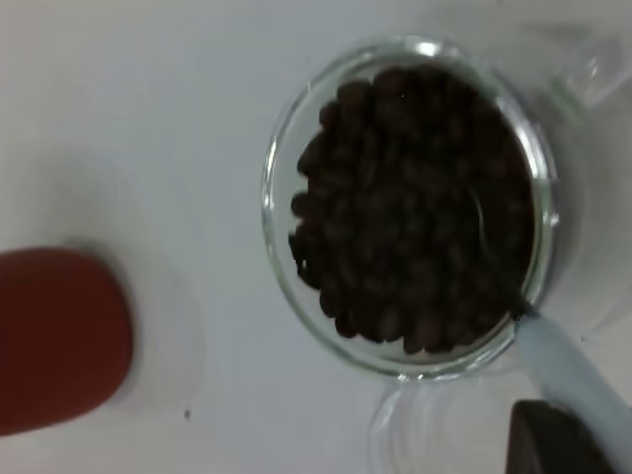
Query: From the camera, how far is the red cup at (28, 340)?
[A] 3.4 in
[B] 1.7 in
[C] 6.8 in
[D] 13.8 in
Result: D
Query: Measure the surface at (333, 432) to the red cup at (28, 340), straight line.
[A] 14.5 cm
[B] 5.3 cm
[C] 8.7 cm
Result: A
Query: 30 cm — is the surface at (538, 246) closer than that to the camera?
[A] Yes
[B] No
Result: A
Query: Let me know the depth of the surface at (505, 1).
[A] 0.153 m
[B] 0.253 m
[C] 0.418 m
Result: B
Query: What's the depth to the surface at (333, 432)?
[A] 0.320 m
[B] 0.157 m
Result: A
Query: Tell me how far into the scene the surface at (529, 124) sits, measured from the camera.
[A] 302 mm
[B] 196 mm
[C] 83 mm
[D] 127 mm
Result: B
